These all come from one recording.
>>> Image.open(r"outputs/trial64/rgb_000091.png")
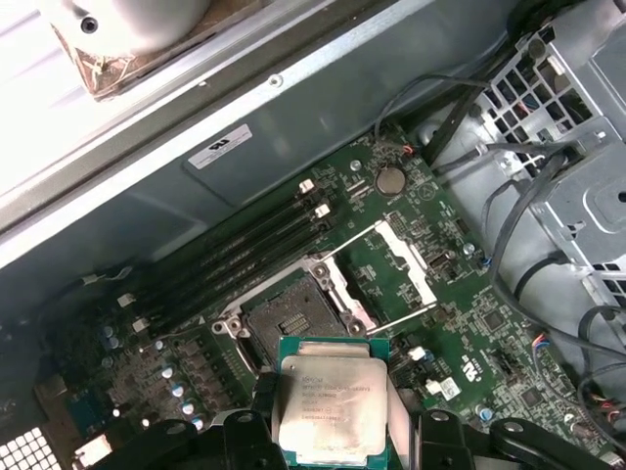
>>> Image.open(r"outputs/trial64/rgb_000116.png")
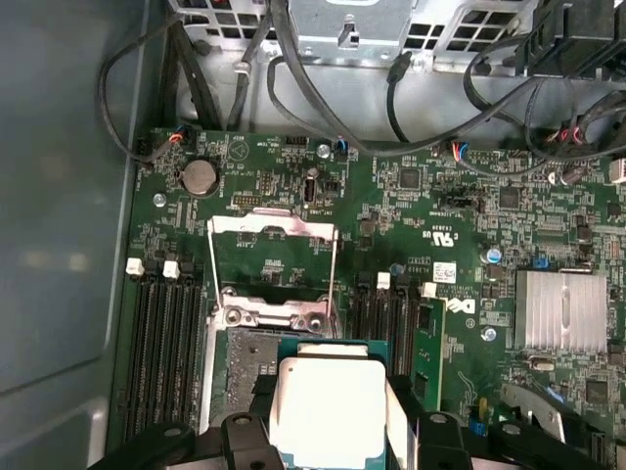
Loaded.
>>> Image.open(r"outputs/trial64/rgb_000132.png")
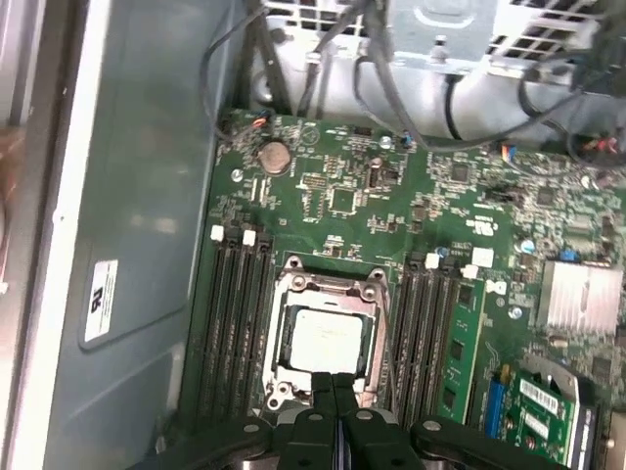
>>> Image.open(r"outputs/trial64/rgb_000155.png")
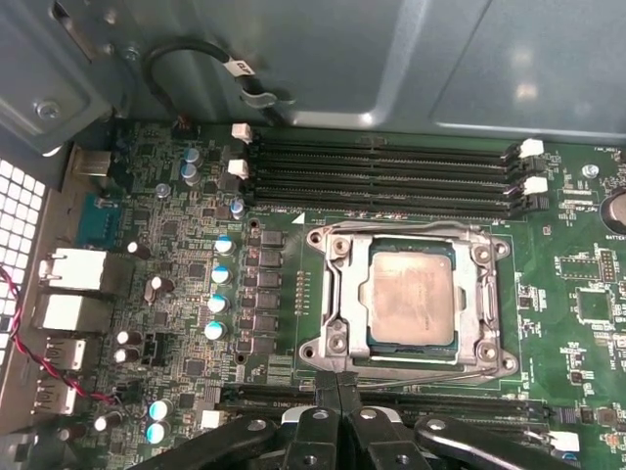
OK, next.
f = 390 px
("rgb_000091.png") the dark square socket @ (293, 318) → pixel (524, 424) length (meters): 0.182
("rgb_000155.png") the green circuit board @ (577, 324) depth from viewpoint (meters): 0.187
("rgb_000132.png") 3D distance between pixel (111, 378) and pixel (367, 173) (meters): 0.184
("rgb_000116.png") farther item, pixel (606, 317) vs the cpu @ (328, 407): pixel (606, 317)
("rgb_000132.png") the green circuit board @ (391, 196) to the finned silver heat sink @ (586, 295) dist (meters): 0.138
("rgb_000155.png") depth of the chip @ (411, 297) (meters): 0.182
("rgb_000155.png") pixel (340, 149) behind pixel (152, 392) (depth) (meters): 0.027
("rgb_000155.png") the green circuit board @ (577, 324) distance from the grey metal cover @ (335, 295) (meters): 0.120
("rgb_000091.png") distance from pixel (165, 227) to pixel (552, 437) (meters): 0.213
